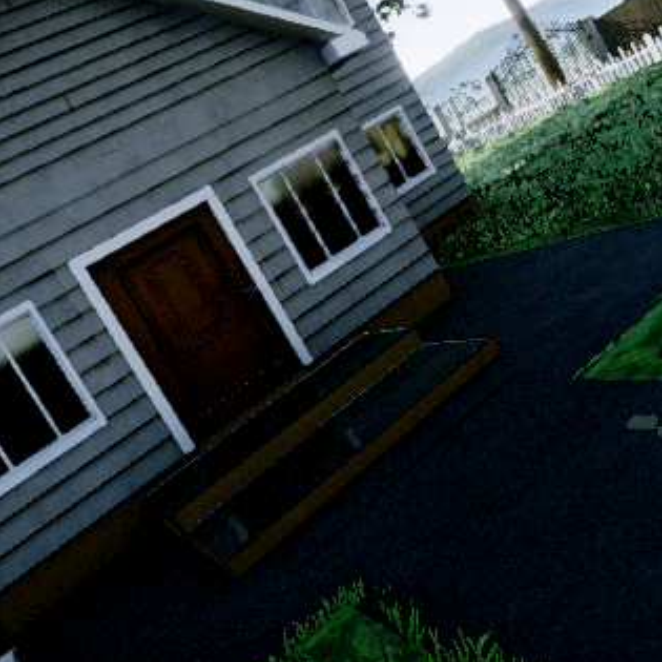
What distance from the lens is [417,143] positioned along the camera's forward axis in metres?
12.3

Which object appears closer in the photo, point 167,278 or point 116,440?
point 116,440

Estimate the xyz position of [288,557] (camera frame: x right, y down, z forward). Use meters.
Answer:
(-0.31, 1.56, 4.79)

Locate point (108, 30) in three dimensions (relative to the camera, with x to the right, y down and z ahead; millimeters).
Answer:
(-2341, -3162, 6637)

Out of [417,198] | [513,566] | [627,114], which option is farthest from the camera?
[627,114]

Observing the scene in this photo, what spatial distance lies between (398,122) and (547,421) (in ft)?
28.4

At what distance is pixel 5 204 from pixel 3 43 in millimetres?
1633

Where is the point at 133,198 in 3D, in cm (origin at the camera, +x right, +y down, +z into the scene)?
(-204, -138, 666)

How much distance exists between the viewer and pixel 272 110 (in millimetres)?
7501

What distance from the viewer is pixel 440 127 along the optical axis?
27525 mm

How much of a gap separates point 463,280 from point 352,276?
202cm

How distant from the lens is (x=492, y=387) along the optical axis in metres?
5.63

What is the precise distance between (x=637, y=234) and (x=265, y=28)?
463 centimetres

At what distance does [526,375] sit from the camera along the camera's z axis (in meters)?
5.52

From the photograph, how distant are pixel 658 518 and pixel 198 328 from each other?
4.71 meters

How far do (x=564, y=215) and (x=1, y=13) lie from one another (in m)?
7.43

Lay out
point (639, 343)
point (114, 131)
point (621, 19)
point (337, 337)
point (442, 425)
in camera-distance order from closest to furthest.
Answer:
point (639, 343), point (442, 425), point (114, 131), point (337, 337), point (621, 19)

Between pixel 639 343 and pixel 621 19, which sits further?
pixel 621 19

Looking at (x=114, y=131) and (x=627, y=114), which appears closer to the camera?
(x=114, y=131)

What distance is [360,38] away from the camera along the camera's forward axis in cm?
782

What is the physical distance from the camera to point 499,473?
4.42 meters

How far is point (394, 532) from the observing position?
4.40 meters

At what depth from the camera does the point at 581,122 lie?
1701 centimetres
